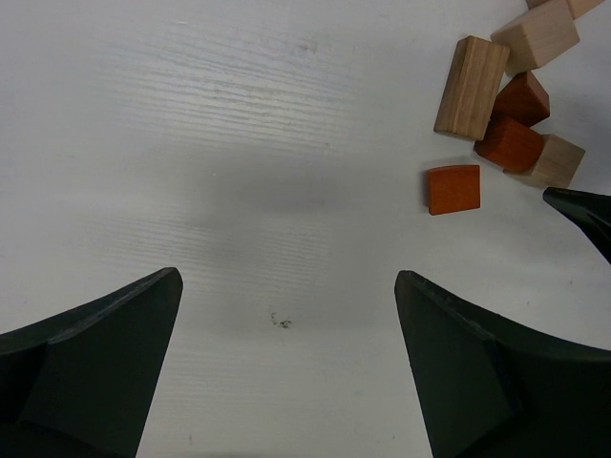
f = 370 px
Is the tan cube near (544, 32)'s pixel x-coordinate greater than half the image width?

yes

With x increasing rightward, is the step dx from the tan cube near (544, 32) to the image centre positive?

no

